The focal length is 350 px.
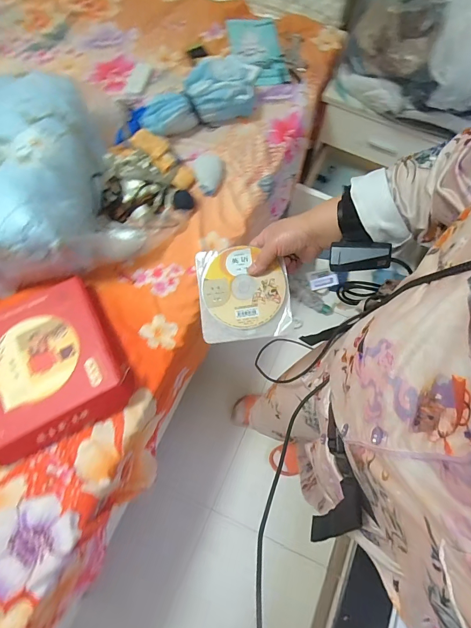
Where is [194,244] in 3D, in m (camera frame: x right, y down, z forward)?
(-0.101, -0.179, 0.880)

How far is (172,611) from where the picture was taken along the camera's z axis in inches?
55.42

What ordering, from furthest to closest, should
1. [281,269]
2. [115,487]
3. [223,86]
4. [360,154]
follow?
[360,154]
[223,86]
[115,487]
[281,269]

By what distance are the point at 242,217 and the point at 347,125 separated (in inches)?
23.68

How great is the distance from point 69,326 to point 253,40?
3.468 feet

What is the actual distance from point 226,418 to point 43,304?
2.469 feet

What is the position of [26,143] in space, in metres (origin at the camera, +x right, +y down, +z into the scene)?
(-0.435, -0.358, 0.735)

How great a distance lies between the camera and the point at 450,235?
0.251 meters

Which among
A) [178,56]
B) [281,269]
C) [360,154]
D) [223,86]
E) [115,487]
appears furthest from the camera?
[360,154]

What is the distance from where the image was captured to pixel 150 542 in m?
1.501

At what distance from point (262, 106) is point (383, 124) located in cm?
41.2

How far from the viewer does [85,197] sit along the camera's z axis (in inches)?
31.41

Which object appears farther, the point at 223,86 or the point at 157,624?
the point at 157,624

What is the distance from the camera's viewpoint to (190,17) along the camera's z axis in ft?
3.822

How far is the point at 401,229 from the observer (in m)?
0.372

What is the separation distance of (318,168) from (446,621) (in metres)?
1.470

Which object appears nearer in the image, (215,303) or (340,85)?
(215,303)

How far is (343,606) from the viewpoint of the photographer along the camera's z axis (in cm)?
98.5

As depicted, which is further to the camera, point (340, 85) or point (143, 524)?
point (143, 524)

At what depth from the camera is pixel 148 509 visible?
154.4cm

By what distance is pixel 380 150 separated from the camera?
1.187 m

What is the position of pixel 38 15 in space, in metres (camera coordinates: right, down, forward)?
(-0.657, -1.003, 1.157)

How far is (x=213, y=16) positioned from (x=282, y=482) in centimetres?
162.7
